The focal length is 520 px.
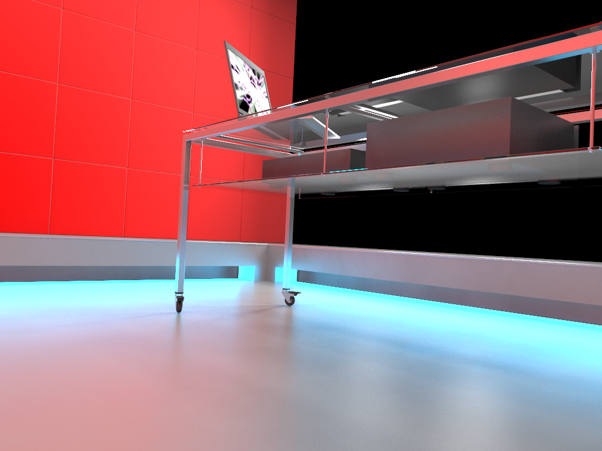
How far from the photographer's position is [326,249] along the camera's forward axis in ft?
10.3

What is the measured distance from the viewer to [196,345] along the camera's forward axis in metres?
1.41

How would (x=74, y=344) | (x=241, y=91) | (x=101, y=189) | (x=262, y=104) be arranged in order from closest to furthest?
(x=74, y=344), (x=241, y=91), (x=262, y=104), (x=101, y=189)

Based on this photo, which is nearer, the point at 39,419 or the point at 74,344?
the point at 39,419

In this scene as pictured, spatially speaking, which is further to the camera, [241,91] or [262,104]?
[262,104]

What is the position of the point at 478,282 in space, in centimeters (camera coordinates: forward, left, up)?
(236, -81, -26)

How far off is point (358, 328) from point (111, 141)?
2609mm

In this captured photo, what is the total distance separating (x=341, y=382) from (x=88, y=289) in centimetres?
184

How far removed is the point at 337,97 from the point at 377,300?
154cm

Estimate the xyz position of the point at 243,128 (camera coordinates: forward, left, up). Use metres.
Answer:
(1.70, 0.19, 0.32)

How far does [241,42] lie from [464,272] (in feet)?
9.58

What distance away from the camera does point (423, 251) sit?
3567 millimetres

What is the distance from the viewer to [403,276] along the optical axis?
269 centimetres

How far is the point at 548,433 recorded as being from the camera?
33.6 inches

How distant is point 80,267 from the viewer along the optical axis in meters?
2.97

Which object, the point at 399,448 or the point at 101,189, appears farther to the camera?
the point at 101,189

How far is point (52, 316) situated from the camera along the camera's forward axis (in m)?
1.75

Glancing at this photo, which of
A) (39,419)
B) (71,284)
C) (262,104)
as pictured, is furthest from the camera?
(71,284)

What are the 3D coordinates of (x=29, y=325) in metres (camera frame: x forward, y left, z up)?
(1.58, 0.82, -0.30)

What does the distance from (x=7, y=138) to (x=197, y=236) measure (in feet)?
4.87

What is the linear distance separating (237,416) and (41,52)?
3.29 metres

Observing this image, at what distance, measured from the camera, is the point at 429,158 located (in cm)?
132

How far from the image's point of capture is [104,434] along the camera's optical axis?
76 cm
